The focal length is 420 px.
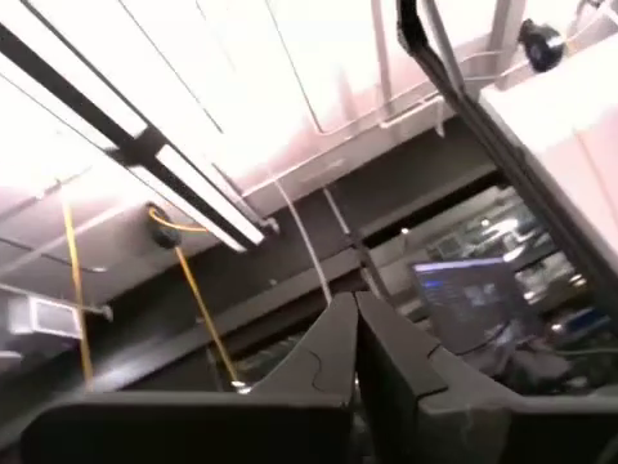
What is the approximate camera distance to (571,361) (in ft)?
1.782

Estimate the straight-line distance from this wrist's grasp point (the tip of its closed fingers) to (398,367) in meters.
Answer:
0.043

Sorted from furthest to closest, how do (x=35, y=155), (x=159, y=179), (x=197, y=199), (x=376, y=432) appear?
(x=35, y=155) → (x=197, y=199) → (x=159, y=179) → (x=376, y=432)

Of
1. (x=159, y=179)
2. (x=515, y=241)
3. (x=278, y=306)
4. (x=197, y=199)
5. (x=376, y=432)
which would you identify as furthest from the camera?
(x=278, y=306)

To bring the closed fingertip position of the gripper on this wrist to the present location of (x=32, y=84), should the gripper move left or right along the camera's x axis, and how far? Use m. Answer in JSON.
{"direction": "left", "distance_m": 0.686}

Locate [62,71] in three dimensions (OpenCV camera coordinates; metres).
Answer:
(-0.602, -0.391, 1.017)

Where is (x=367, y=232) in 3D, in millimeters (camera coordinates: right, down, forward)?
(474, 6, 3381)

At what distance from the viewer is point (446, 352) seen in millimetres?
71

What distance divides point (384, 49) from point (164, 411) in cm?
284.8

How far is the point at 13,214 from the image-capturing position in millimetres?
2530

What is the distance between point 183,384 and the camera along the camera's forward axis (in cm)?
337.9

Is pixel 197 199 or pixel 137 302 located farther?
pixel 137 302

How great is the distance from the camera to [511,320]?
4.183 feet

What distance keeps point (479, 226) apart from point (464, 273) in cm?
215.3

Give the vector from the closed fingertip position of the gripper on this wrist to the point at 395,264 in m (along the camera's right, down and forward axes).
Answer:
(0.686, 0.244, 3.230)

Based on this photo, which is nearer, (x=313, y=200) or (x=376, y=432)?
(x=376, y=432)

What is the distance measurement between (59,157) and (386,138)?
2.310 m

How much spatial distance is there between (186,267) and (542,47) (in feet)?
10.120

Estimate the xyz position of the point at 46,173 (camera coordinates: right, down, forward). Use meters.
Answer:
(-1.500, -0.335, 2.383)

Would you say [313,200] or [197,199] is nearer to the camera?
[197,199]

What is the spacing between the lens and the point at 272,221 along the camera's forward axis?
3.609 metres

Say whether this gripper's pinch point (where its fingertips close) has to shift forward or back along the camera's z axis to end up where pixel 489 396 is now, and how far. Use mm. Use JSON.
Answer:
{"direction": "back", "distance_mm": 54}

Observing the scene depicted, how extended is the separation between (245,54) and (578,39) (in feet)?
5.390

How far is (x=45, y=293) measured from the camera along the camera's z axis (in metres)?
3.261

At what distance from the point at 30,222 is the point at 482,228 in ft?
10.443

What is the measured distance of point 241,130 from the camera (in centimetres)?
269.0

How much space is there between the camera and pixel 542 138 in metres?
1.727
